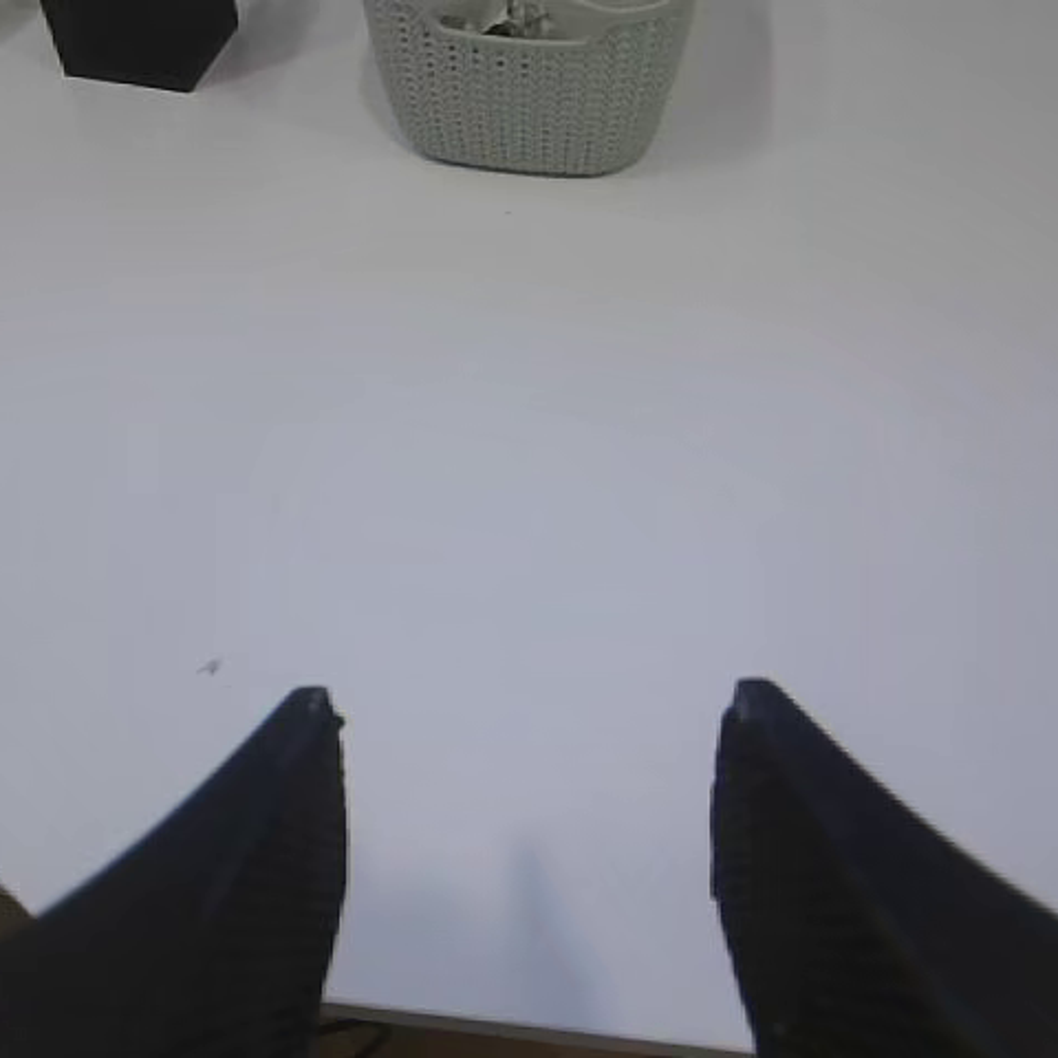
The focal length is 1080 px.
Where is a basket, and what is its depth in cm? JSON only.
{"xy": [558, 109], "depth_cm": 49.3}
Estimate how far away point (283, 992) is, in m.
0.093
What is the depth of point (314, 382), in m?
0.443
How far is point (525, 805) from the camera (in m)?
0.336
